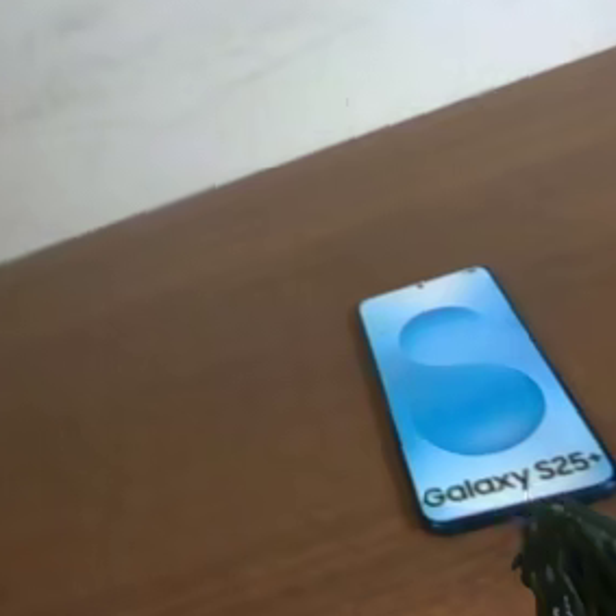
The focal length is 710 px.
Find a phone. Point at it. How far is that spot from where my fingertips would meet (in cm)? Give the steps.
Where the fingertips would meet: pixel (209, 532), depth ≈ 9.5 cm
Phone: pixel (503, 451), depth ≈ 28.4 cm
Ahead = object depth − fingertip depth = 28.4 − 9.5 = 18.9 cm
Right of the fingertips ≈ 11.7 cm
Down from the fingertips ≈ 3.5 cm
Distance = √(ahead² + right² + down²) = √(18.9² + 11.7² + 3.5²) = 22.5 cm
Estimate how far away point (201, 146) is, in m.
0.60
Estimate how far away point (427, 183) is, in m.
0.50
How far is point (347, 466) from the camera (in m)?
0.32
